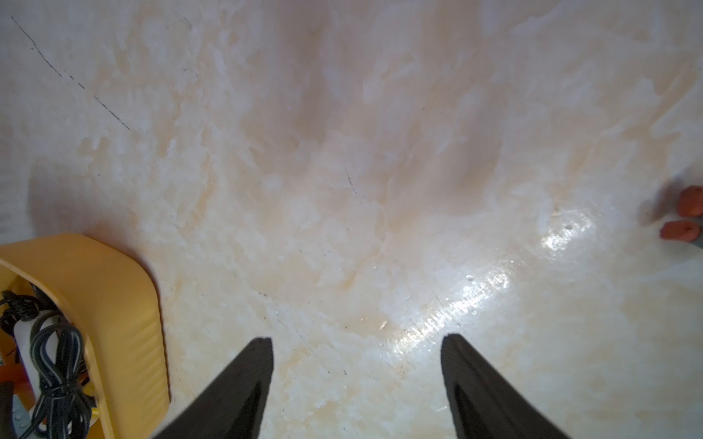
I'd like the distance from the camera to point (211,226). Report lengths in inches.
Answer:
8.2 inches, roughly.
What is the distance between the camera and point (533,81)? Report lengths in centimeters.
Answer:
11.5 centimeters or so.
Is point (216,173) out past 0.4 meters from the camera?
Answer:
nope
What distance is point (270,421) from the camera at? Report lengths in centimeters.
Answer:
Close to 25.5 centimeters.
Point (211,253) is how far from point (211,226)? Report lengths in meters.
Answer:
0.025 meters
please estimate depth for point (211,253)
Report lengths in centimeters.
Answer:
21.7 centimeters, roughly.
